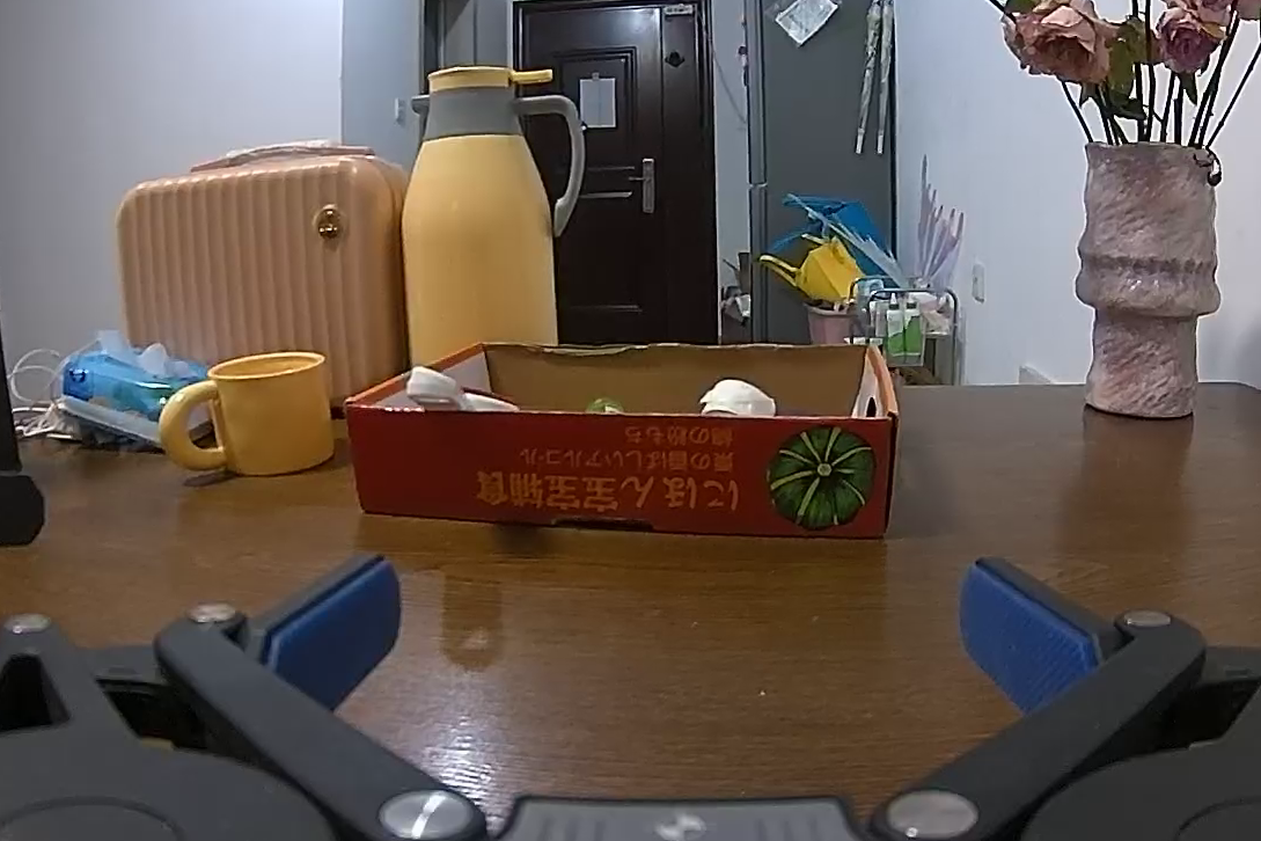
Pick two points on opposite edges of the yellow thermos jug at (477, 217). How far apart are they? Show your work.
True size ≈ 14.8 cm
Edge pixels: (403, 210), (567, 226)
Size in pixels = √((567 − 403)² + (226 − 210)²) = 165 px
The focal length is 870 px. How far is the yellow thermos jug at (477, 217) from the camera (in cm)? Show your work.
Depth = focal length × true size / size in pixels = 870 × 14.8 / 165 = 78.0 cm
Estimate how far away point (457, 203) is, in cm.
71.5
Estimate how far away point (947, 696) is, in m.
0.307
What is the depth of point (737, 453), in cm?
46.4
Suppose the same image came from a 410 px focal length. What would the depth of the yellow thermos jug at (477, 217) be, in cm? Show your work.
Depth = focal length × true size / size in pixels = 410 × 14.8 / 165 = 36.8 cm
